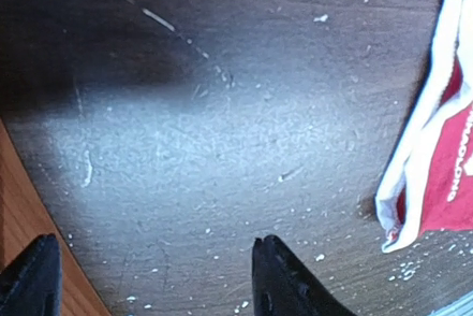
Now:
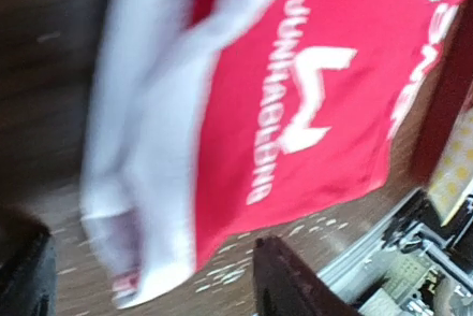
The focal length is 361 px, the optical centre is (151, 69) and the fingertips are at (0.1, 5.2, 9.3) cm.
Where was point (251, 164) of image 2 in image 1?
[452, 176]
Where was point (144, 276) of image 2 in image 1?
[400, 232]
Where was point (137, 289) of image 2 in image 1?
[396, 239]
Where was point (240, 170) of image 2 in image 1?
[447, 179]
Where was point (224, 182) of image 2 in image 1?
[439, 184]
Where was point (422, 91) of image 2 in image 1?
out of view
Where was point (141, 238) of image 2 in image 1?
[402, 211]
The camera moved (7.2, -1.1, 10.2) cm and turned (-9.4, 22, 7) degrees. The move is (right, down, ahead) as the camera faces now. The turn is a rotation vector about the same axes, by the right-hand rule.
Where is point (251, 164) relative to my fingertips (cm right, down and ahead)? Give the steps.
Same point in image 1: (452, 176)
Lens distortion: too large to triangulate
Depth ≈ 10.6 cm
Right of the camera ≈ 3.1 cm
Down from the camera ≈ 2.9 cm
Offset = (right, down, depth) − fingertips = (3.1, 2.9, 10.6) − (0.1, 5.2, 9.3) = (3.0, -2.3, 1.3) cm
Between the fingers? no
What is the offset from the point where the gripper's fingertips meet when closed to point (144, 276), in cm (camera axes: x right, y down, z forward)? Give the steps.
Same point in image 1: (400, 232)
Lens distortion: too large to triangulate
Depth ≈ 9.1 cm
Right of the camera ≈ -0.2 cm
Down from the camera ≈ 5.8 cm
Offset = (right, down, depth) − fingertips = (-0.2, 5.8, 9.1) − (0.1, 5.2, 9.3) = (-0.3, 0.6, -0.2) cm
Between the fingers? yes
